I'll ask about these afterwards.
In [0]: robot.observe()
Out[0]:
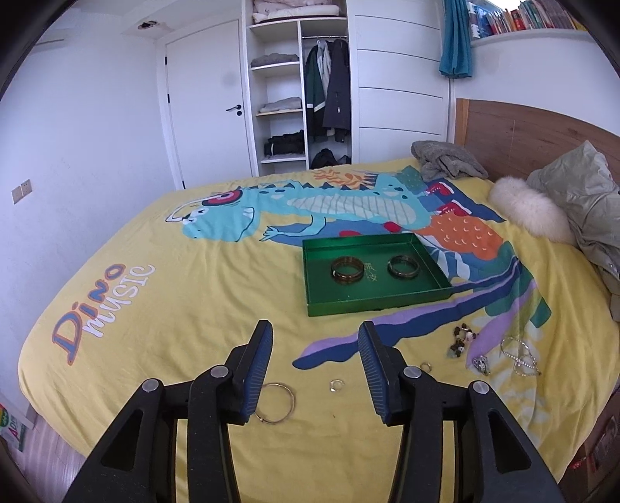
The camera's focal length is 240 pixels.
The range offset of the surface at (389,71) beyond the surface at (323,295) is 0.685 m.
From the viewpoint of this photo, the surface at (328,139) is 1.728 m away.
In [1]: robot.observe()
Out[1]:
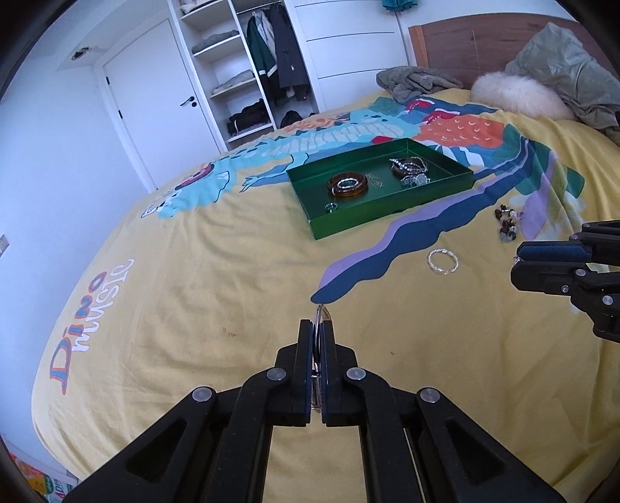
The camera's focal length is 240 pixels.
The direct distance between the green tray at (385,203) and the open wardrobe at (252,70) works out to 1.621 m.
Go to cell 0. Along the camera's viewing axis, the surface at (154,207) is 1.039 m out.
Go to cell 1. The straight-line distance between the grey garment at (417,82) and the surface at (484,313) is 0.916 m.
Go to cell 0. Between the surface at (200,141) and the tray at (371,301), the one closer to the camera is the tray at (371,301).
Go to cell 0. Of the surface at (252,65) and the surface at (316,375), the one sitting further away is the surface at (252,65).
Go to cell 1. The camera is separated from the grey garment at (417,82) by 0.664 m.
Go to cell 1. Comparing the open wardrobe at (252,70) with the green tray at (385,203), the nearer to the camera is the green tray.
